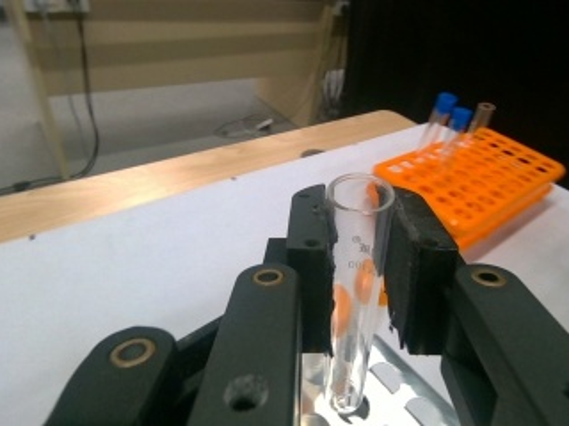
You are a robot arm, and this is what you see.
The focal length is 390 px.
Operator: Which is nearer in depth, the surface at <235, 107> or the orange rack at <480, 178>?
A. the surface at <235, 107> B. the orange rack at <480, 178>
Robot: B. the orange rack at <480, 178>
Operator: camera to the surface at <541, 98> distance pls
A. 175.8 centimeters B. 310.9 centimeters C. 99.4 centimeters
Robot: C. 99.4 centimeters
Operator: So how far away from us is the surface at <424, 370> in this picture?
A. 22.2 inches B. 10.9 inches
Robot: B. 10.9 inches
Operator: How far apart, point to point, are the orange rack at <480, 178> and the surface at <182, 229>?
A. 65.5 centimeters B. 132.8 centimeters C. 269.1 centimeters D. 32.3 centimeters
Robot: D. 32.3 centimeters
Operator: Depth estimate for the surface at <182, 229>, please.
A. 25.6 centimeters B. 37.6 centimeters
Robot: B. 37.6 centimeters
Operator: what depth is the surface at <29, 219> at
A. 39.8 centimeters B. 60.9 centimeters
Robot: A. 39.8 centimeters
